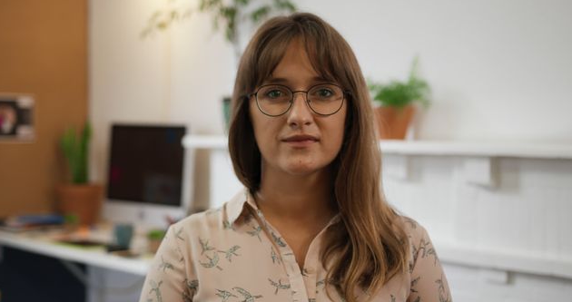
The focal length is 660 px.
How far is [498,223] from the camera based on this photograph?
222 cm

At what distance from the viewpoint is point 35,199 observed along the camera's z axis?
3.64 m

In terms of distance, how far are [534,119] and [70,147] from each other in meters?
2.44

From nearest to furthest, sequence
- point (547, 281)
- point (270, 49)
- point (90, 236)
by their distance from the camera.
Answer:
1. point (270, 49)
2. point (547, 281)
3. point (90, 236)

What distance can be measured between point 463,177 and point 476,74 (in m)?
0.38

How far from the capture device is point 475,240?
227cm

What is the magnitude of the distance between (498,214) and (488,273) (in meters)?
0.20

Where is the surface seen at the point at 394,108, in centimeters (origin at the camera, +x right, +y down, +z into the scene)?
(40, -16, 242)

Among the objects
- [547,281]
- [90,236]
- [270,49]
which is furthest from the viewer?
[90,236]

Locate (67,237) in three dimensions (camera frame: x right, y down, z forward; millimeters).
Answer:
(-1064, 420, 3238)

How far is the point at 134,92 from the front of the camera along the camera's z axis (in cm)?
367

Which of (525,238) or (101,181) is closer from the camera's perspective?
(525,238)

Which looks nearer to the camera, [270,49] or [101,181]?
[270,49]

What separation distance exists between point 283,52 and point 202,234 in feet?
1.27

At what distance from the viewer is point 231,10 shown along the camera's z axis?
3.16m

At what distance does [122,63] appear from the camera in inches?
146

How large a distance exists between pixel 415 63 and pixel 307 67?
1330 mm

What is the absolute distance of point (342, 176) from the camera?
1332mm

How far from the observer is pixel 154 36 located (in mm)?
3619

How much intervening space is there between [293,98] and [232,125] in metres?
0.17

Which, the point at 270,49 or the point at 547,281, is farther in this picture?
the point at 547,281

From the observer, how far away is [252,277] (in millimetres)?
1253

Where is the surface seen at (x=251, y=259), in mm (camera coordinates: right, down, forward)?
(-65, 209, 1274)
